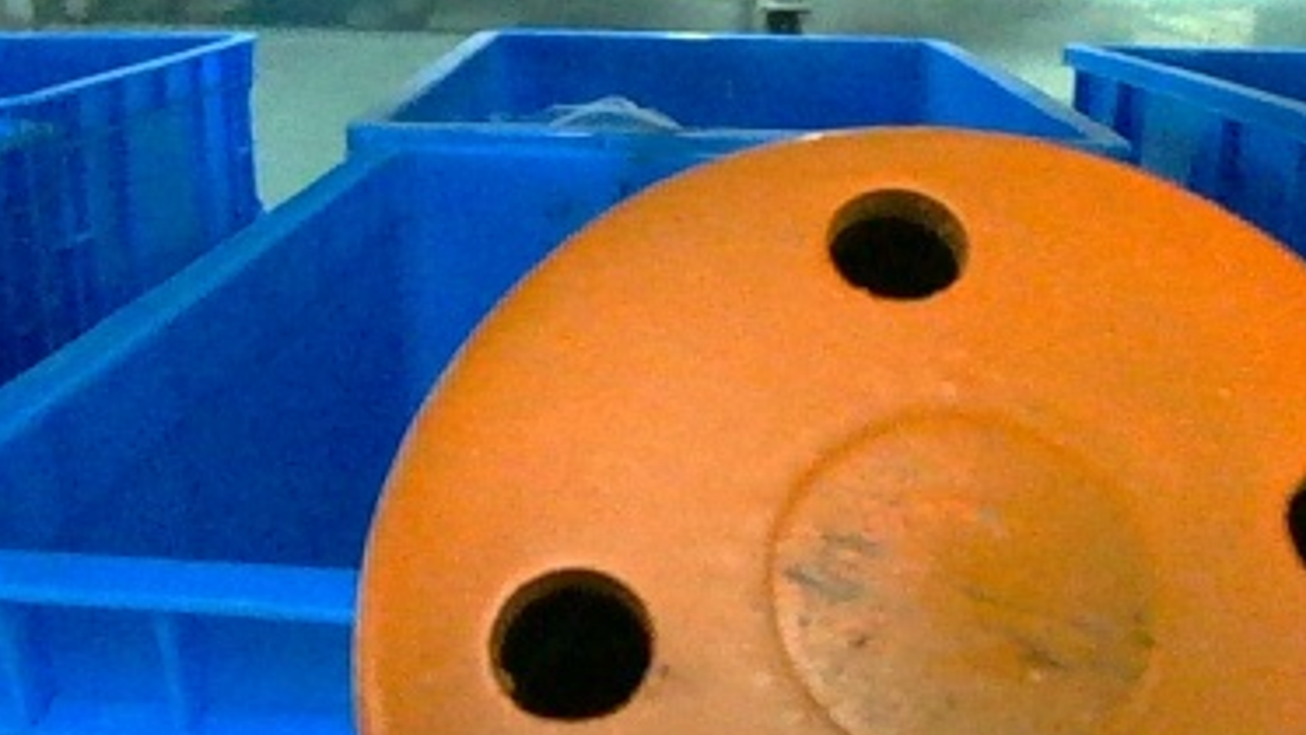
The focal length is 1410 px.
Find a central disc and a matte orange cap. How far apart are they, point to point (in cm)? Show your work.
Central disc: at (957, 565), depth ≈ 7.6 cm
Matte orange cap: at (968, 673), depth ≈ 7.4 cm
Offset in the image plane ≈ 0.6 cm
Depth offset = 7.6 - 7.4 = 0.2 cm
Total distance = √(offset in the image plane² + depth offset²) = √(0.6² + 0.2²) = 0.6 cm
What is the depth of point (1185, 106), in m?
0.827
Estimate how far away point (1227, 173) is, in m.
0.782
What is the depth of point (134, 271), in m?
0.834
